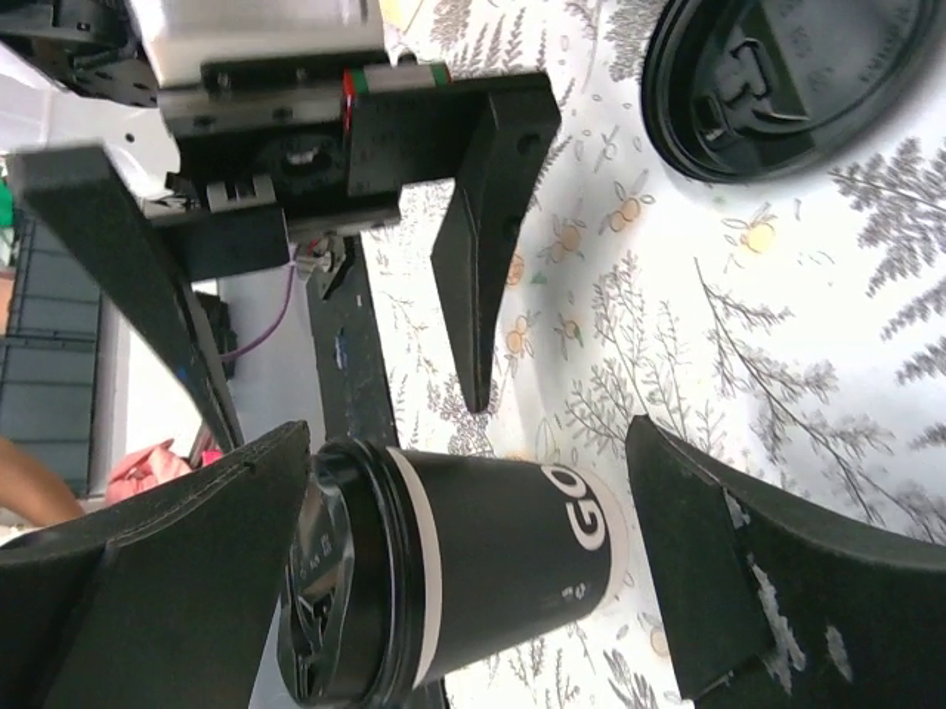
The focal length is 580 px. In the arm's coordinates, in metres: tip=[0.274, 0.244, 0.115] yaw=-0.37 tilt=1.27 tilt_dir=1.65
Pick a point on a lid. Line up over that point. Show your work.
Lid: at (757, 87)
Going straight down, the gripper lands at: (701, 441)
Gap right in the picture ≈ 0.036 m
Gap up in the picture ≈ 0.115 m
Picture right, in the arm's axes = (cos(yaw), sin(yaw)) = (cos(-0.37), sin(-0.37)) = (0.932, -0.362)
Picture up, in the arm's axes = (-sin(yaw), cos(yaw)) = (0.362, 0.932)
Move = gap right * picture right + gap up * picture up = 0.036 * (0.932, -0.362) + 0.115 * (0.362, 0.932) = (0.075, 0.094) m
Target = tip + move = (0.274, 0.244) + (0.075, 0.094) = (0.349, 0.338) m
Length of the move = sqrt(0.075^2 + 0.094^2) = 0.120 m
Lined up before moving (within 0.02 m)? 0.120 >= 0.02, so no
